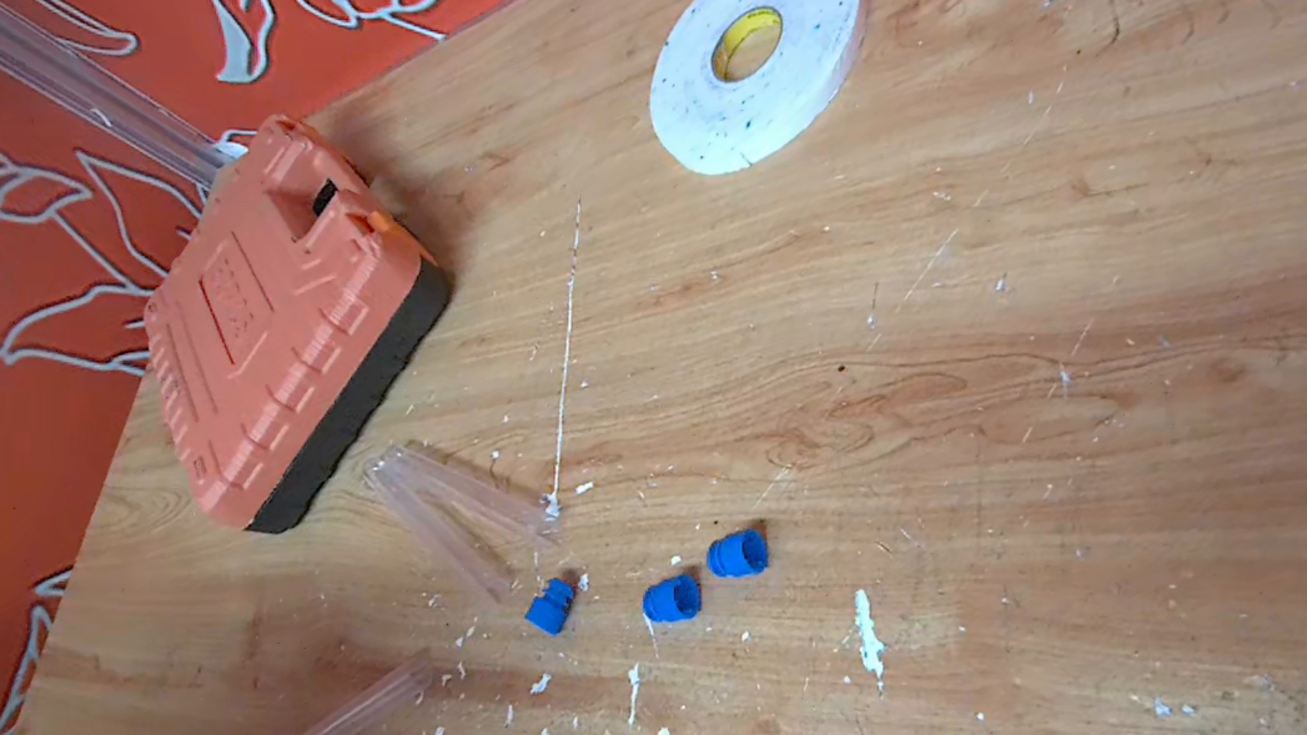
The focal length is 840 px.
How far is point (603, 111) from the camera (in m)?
0.493
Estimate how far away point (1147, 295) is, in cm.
27.6
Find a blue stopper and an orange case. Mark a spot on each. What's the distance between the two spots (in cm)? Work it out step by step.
Blue stopper: pixel (737, 559), depth ~ 31.5 cm
Orange case: pixel (303, 293), depth ~ 50.5 cm
Offset across the image ~ 28.6 cm
Depth offset = 50.5 - 31.5 = 19.0 cm
Distance = sqrt(offset across the image**2 + depth offset**2) = sqrt(28.6**2 + 19.0**2) = 34.3 cm
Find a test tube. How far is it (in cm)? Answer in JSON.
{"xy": [412, 678], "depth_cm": 40.2}
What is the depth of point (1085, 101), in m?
0.314
